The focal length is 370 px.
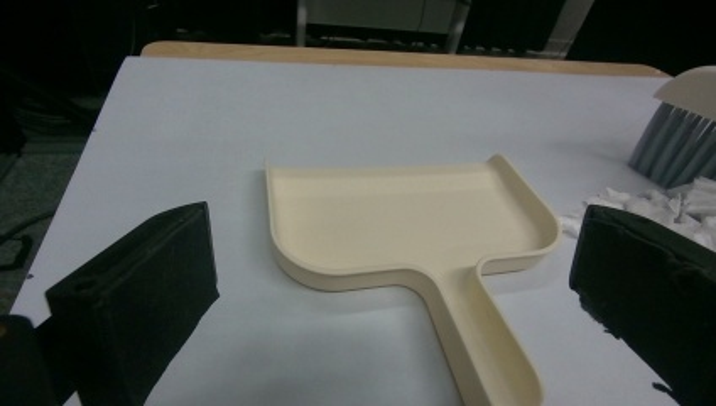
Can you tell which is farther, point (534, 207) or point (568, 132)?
point (568, 132)

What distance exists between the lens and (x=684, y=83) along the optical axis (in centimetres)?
26.8

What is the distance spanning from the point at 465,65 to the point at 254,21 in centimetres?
137.7

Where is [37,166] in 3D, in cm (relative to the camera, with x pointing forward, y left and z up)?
(106.9, 94.1, 10.9)

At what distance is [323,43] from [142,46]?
824mm

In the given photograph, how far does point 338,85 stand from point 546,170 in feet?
0.67

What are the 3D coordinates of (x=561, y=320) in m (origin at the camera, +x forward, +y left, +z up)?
(0.193, -0.108, -0.062)

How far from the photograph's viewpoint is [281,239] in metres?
0.20

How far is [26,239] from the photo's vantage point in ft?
2.93

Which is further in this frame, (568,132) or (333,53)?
(333,53)

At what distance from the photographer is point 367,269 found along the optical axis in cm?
18.2

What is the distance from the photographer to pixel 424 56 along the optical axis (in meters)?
0.51

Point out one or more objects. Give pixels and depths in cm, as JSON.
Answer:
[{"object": "dustpan", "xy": [406, 217], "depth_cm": 23.2}, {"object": "scraps", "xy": [674, 203], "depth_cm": 26.4}]

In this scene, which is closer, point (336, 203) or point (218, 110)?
point (336, 203)

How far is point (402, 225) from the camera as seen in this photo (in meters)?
0.23

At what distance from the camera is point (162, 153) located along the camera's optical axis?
248 mm

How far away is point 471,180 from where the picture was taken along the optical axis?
0.27m

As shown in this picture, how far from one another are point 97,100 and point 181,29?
27.67 inches
